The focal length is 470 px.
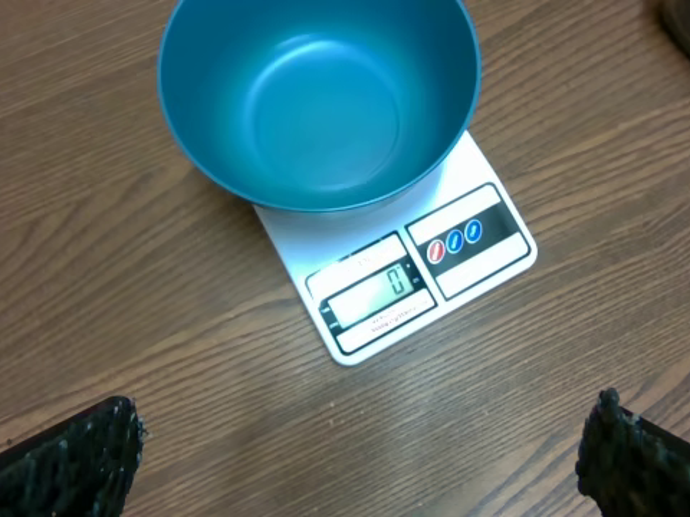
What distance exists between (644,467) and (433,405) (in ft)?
0.75

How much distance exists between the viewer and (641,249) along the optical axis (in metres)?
0.32

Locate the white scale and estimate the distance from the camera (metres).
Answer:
(482, 236), 0.303 metres

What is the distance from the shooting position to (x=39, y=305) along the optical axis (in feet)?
1.05

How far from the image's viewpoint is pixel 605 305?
12.07 inches

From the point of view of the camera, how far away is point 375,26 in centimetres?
30.0

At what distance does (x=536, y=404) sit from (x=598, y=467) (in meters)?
0.22

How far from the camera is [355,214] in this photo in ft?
1.00

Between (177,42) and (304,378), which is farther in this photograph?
(304,378)

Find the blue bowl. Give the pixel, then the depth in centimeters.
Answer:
(316, 94), 30.8 centimeters

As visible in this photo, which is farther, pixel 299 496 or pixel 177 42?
pixel 299 496

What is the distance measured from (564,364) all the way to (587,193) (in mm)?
124

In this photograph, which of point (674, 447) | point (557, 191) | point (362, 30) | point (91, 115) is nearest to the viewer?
point (674, 447)

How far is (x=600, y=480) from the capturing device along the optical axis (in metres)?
0.09

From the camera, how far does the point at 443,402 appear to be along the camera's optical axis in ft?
0.97

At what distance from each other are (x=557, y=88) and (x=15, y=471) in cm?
38.5

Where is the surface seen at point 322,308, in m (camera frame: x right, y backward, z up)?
(-0.014, -0.294, -0.031)

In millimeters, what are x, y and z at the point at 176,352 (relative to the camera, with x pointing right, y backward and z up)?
(-110, -309, -61)

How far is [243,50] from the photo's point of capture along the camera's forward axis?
29.6 cm
